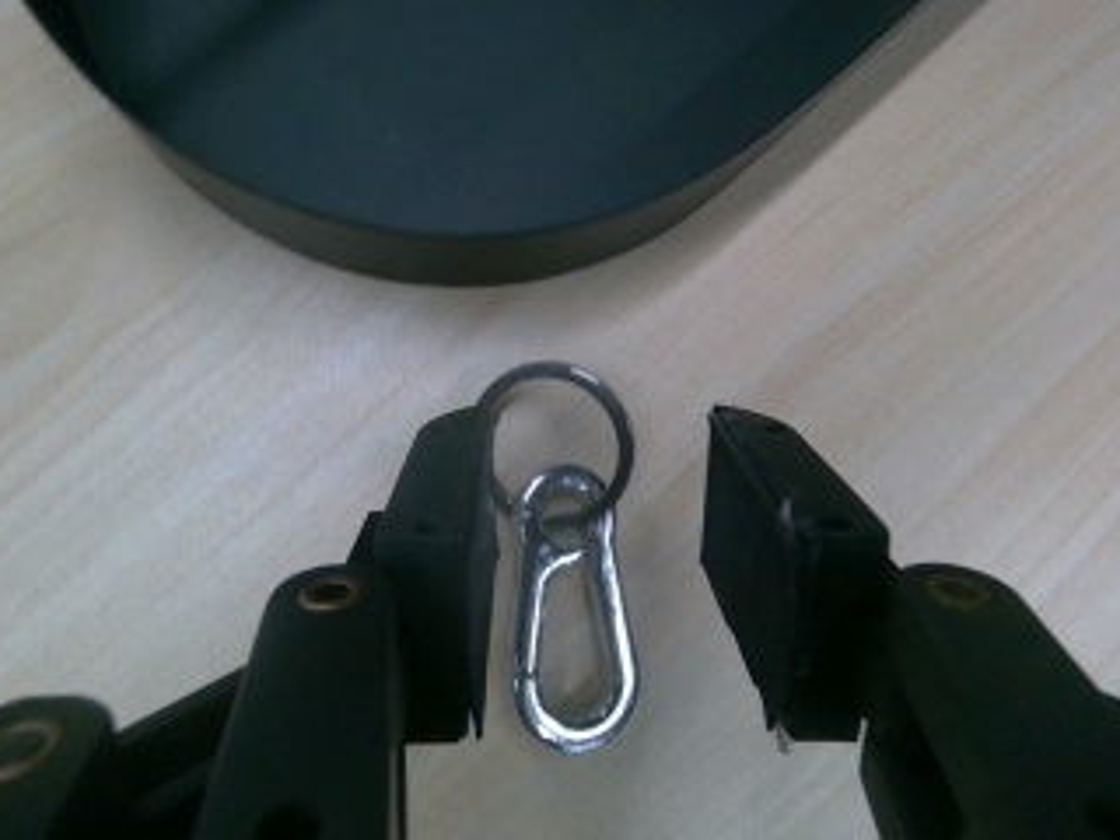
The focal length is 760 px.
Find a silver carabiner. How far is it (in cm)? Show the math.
Location: (561, 544)
Edges: (575, 467), (575, 750)
Span in pixels = 750 − 467 = 283 px
Physical span ≈ 5.0 cm
Depth = focal length × physical span ÷ span in pixels = 760 × 5.0 ÷ 283 = 13.4 cm
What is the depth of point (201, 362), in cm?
13.7
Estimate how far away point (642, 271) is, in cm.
14.6
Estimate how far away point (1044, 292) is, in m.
0.153
